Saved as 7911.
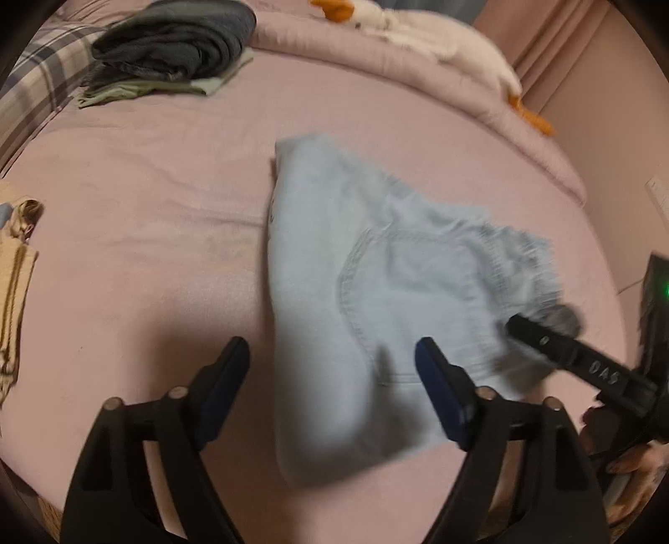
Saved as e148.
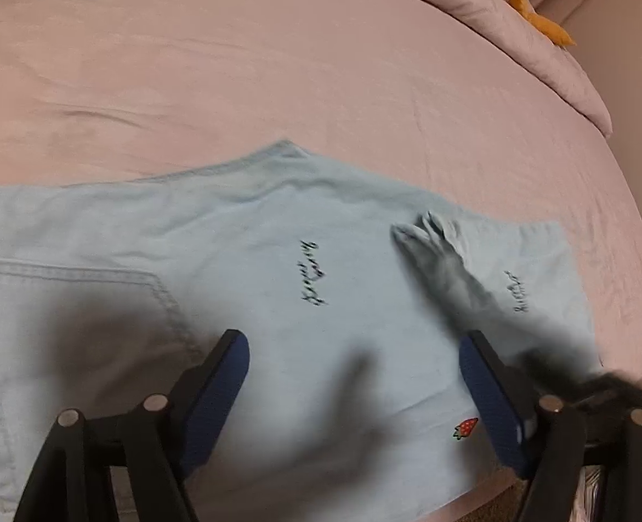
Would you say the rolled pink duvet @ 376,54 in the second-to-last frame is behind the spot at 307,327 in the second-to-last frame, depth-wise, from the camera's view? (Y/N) Y
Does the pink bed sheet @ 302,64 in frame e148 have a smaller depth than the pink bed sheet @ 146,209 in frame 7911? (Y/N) N
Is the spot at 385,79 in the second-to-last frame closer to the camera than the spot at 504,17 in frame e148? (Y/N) Y
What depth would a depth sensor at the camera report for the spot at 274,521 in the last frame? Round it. 5 inches
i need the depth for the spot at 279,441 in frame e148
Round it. 5 inches
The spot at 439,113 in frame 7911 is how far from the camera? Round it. 16 inches
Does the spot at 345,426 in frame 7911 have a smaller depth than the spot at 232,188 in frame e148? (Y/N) Y
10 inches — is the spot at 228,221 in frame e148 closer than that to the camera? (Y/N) Y
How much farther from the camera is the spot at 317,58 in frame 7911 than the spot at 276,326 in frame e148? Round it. 8 inches
